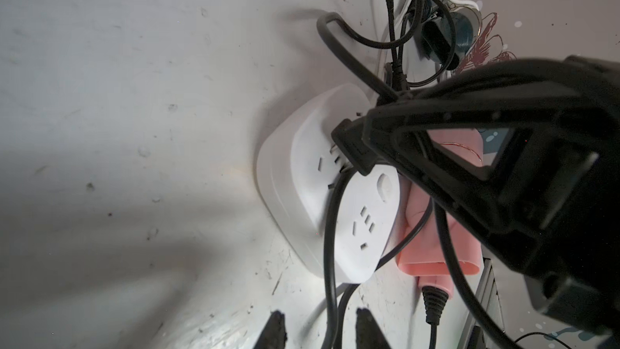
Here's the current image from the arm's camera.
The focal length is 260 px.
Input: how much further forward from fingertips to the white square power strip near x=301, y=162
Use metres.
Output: 0.050
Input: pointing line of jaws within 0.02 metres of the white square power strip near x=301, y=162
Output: nope
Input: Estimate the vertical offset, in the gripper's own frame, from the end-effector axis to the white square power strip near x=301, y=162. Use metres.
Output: 0.036 up
